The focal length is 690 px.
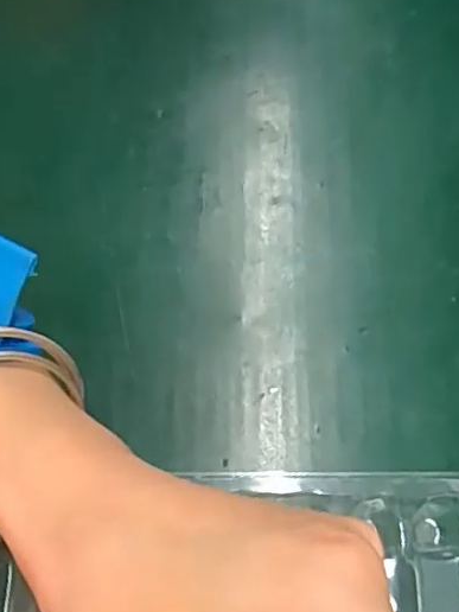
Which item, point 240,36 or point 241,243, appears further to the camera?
point 240,36

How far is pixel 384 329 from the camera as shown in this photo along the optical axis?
0.295 metres

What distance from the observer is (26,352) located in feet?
0.702

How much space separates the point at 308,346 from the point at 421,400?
0.052 metres

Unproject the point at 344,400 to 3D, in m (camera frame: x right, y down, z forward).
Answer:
(0.048, 0.040, 0.281)

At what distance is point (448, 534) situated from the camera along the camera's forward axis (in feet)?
0.825

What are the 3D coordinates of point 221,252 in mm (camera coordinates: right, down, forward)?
(-3, -23, 308)

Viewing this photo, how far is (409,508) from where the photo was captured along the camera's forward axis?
23.8cm

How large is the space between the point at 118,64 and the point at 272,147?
0.367ft

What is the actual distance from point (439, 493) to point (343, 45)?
0.749 feet

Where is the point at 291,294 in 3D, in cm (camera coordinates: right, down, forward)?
(2.8, -0.4, 30.3)

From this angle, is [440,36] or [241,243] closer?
[241,243]

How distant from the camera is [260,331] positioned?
29.3 cm

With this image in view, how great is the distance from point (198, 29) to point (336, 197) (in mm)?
120

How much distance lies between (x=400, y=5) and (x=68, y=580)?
1.098 feet

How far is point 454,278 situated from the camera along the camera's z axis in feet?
0.995

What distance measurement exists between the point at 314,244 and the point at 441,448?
0.106 meters

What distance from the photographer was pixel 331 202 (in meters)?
0.322

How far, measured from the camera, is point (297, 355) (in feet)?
0.950

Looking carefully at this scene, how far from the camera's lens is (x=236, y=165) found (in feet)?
1.074
